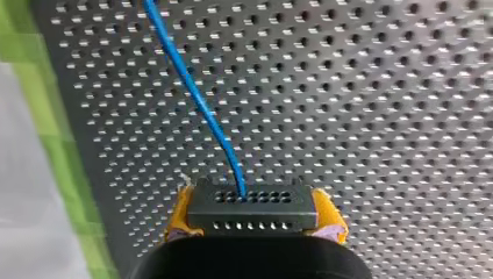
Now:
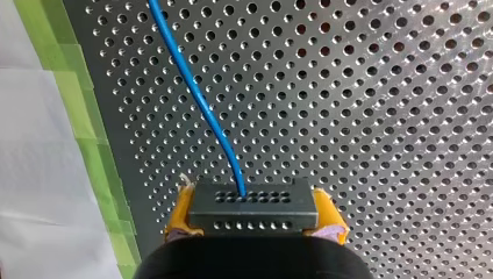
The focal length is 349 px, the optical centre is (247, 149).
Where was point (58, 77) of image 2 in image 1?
[17, 69]
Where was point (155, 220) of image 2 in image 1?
[123, 222]
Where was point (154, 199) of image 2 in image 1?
[121, 200]
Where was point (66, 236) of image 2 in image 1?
[35, 238]
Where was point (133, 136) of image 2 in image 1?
[97, 133]
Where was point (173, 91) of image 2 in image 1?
[139, 85]
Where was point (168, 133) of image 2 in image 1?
[134, 129]
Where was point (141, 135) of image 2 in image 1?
[107, 132]
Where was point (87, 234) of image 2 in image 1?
[56, 236]
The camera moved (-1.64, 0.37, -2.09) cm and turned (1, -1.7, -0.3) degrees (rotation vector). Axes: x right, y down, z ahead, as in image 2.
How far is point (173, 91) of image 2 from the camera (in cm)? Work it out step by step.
Match in image 1: (139, 85)
Lens distortion: small
With the camera's turn undone = (139, 85) rotated by (-1, 1.7, 0.3) degrees = (151, 91)
Parallax in x = 151 - 173 = -22 px
Pixels from centre = 151 - 247 = -96 px
Depth = (focal length * move right - pixels from centre * move ahead) / parallax = (349 * (-1.64) - (-96) * (-2.09)) / (-22) = (-572.36 - 200.64) / (-22) = -773 / (-22) = 35.1 cm
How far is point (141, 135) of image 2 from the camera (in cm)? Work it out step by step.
Match in image 1: (107, 132)
Lens distortion: small
With the camera's turn undone = (107, 132) rotated by (-1, 1.7, 0.3) degrees = (119, 138)
Parallax in x = 119 - 141 = -22 px
Pixels from centre = 119 - 247 = -128 px
Depth = (focal length * move right - pixels from centre * move ahead) / parallax = (349 * (-1.64) - (-128) * (-2.09)) / (-22) = (-572.36 - 267.52) / (-22) = -839.88 / (-22) = 38.2 cm
